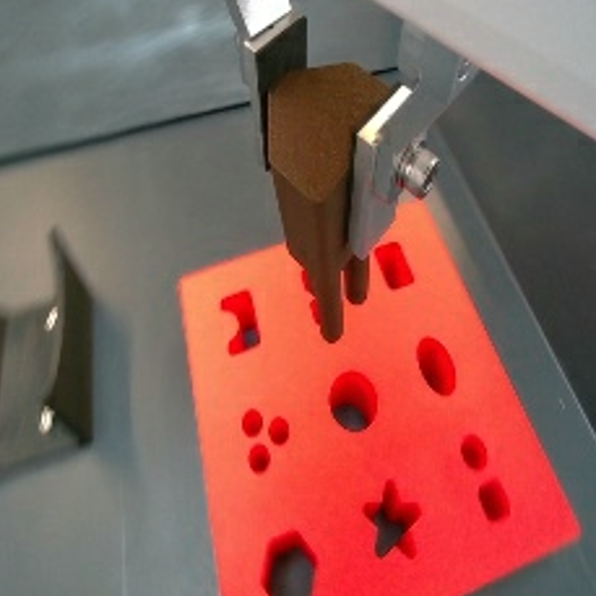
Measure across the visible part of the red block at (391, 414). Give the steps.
Real size ≈ 22.2 cm
Endpoints: (207, 472), (505, 379)
Size in the image = √((505 − 207)² + (472 − 379)²) = 312 px
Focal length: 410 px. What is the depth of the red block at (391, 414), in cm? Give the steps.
Depth = focal length × real size ÷ size in the image = 410 × 22.2 ÷ 312 = 29.2 cm
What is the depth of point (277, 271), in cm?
34.7
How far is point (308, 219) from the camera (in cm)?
12.6
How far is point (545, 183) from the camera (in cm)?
35.1
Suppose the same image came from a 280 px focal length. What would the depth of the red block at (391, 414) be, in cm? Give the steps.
Depth = focal length × real size ÷ size in the image = 280 × 22.2 ÷ 312 = 19.9 cm
